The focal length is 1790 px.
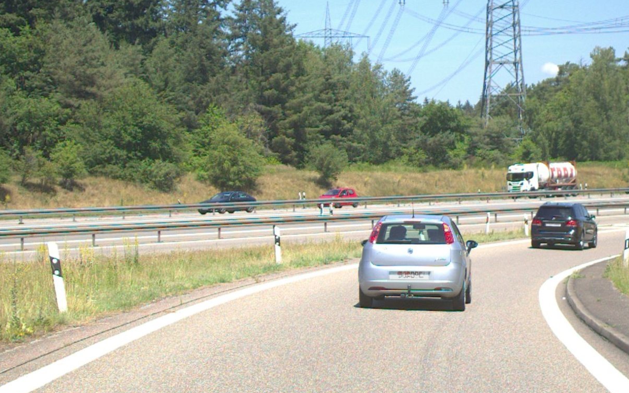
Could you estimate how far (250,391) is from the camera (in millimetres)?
15218

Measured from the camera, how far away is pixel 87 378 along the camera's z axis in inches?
627

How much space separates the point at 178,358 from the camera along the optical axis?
1800 cm

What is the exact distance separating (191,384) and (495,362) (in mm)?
4084

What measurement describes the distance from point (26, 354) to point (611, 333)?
8202 mm

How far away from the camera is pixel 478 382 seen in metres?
16.3

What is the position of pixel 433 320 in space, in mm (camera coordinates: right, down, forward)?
(1673, 1735, 25205)

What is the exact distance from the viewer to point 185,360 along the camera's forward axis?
708 inches

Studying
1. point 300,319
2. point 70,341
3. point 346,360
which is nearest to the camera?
point 346,360

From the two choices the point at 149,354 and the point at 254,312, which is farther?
the point at 254,312

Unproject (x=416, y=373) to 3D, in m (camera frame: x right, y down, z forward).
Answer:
(0.98, 1.69, 17.11)

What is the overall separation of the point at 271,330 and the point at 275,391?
7220 millimetres

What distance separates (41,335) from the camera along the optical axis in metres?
20.8

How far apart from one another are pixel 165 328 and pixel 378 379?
6.52 meters

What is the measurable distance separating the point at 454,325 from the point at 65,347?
22.3 ft

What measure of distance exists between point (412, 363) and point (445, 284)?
27.1 ft

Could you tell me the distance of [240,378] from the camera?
16246mm

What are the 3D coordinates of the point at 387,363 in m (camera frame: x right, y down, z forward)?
(0.74, 1.68, 18.07)

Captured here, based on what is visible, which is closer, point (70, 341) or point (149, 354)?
point (149, 354)

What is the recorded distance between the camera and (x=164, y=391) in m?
15.1

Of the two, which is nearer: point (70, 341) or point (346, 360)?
point (346, 360)

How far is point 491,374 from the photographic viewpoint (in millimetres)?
17111

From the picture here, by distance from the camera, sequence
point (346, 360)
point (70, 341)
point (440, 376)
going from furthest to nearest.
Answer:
point (70, 341)
point (346, 360)
point (440, 376)
